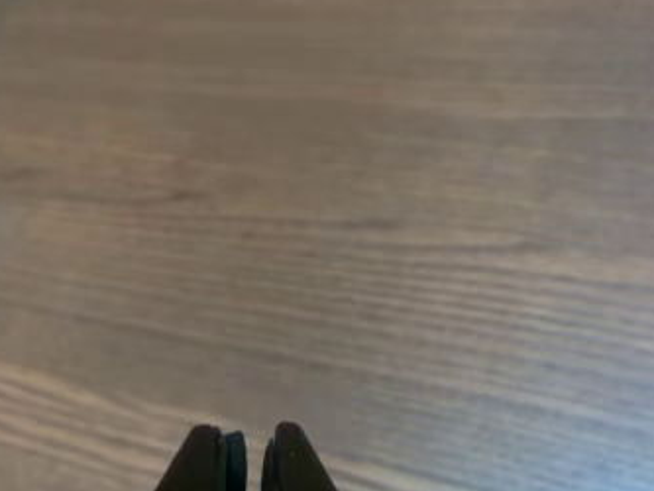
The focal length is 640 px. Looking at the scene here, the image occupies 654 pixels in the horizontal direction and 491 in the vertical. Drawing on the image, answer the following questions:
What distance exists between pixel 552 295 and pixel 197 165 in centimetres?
19.9

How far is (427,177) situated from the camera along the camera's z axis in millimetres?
350

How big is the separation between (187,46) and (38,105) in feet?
0.359

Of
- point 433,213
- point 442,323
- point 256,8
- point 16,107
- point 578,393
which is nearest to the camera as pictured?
point 578,393

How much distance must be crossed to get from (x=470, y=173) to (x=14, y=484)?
27.2cm

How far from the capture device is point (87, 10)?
45.6cm

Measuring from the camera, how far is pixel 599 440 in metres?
0.275

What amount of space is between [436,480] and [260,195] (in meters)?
0.169

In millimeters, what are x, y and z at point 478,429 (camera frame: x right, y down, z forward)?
(61, 76, 279)

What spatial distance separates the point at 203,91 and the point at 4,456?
24.2cm

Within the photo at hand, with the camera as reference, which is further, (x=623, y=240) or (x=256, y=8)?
(x=256, y=8)

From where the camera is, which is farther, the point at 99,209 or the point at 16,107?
the point at 16,107

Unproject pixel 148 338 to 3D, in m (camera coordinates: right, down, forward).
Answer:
(-0.089, 0.046, 0.309)

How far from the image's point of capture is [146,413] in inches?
11.35

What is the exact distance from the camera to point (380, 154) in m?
0.361

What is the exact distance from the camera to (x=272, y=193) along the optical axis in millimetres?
352

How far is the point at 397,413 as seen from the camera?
0.931 feet

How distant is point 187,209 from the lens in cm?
35.0

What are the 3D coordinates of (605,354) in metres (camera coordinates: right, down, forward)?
(0.117, 0.046, 0.294)

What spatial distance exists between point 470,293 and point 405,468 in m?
0.088

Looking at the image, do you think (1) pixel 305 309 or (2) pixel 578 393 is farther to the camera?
(1) pixel 305 309

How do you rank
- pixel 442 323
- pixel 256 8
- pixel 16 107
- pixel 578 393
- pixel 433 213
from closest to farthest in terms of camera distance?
pixel 578 393, pixel 442 323, pixel 433 213, pixel 16 107, pixel 256 8

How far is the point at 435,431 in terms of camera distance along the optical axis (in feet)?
0.916
